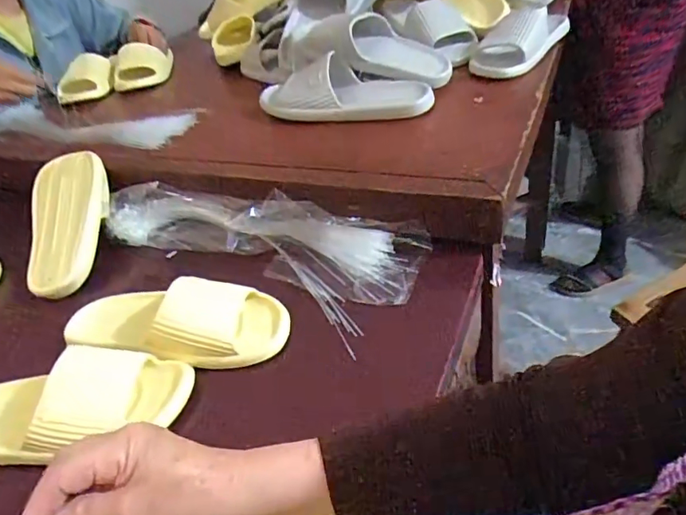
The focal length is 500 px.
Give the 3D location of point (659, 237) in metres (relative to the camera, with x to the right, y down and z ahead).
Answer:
(0.980, -0.063, 1.491)

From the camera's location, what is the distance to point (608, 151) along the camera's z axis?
1.29m

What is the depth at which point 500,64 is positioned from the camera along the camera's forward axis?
78.4 cm

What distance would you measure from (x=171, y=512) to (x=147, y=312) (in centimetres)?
32.8

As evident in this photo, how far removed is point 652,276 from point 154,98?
1486 millimetres

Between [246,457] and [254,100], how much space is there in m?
0.64

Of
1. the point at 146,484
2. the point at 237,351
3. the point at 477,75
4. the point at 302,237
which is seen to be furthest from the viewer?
the point at 477,75

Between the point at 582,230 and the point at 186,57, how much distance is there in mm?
1313

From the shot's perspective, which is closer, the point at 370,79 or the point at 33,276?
the point at 33,276

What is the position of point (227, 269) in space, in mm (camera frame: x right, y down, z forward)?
(-145, 16, 650)

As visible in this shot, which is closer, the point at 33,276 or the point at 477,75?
the point at 33,276

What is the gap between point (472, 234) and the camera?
1.924ft

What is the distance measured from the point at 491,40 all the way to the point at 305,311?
1.864ft

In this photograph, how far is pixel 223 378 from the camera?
20.42 inches

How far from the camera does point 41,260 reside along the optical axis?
2.194 ft

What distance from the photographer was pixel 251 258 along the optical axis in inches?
25.69

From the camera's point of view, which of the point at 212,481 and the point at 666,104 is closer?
the point at 212,481

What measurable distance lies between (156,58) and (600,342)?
136.7cm

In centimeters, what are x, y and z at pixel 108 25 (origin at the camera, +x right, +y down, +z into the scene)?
(-60.0, -59.6, 134.1)

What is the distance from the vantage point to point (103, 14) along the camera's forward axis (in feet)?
4.32

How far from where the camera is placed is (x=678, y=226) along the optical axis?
146.8 centimetres

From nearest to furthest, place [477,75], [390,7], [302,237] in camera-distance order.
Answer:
[302,237] < [477,75] < [390,7]

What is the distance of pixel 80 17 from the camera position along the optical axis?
134.7 cm
